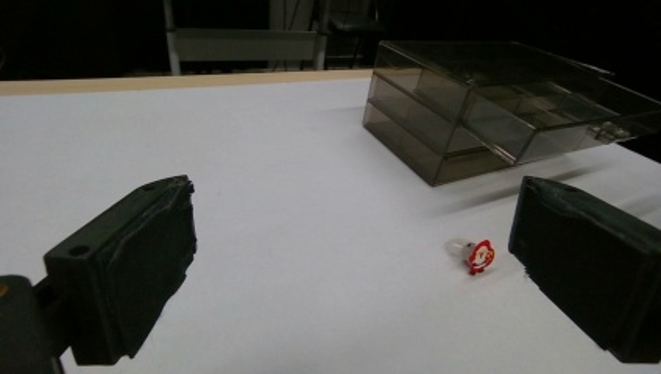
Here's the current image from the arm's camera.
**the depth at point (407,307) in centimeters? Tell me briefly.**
It's roughly 21.9 centimeters from the lens.

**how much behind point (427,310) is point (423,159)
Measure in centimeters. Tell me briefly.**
Depth difference is 11.7 centimeters.

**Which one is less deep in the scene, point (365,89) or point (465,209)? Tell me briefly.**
Point (465,209), by the look of it.

